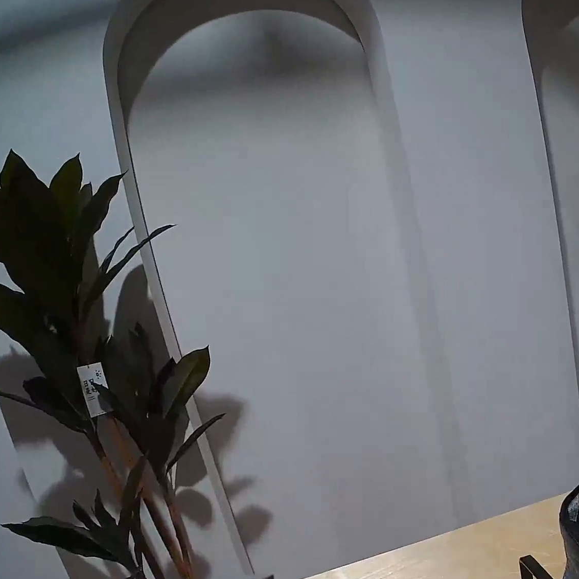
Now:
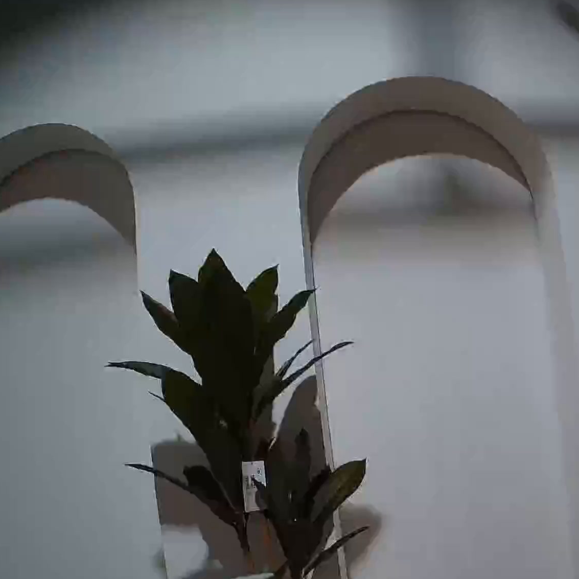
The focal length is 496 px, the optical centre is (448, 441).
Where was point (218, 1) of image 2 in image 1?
out of view
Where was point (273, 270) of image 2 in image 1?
[75, 160]
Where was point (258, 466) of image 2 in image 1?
[96, 369]
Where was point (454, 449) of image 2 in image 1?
[305, 327]
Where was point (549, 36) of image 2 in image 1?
out of view
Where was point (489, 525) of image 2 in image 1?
[351, 398]
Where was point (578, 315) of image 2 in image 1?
[417, 176]
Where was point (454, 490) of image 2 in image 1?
[311, 368]
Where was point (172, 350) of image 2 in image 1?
out of view
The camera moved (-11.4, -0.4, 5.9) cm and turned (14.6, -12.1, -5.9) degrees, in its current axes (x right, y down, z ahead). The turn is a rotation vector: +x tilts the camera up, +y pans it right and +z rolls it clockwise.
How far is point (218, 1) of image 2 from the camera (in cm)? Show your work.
Match in image 1: out of view, so can't triangulate
Depth by eye ~ 137.6 cm
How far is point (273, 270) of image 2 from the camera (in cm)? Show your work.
Match in image 1: (75, 160)
Lens distortion: too large to triangulate
Depth by eye ~ 111.5 cm
